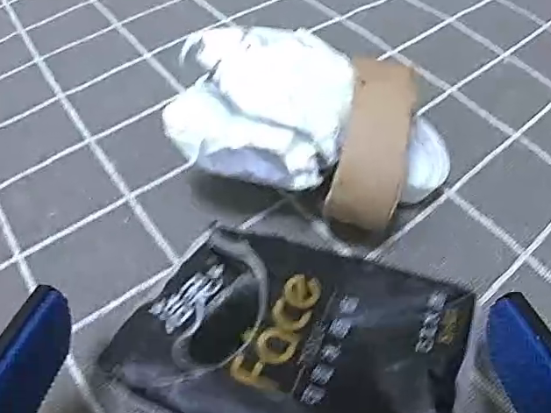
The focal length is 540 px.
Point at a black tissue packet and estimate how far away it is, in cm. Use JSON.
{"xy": [276, 356], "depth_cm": 10.5}
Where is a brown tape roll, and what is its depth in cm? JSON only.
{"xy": [368, 177], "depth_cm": 13.8}
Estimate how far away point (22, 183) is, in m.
0.172
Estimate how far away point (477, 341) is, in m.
0.130
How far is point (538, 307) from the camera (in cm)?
13.5
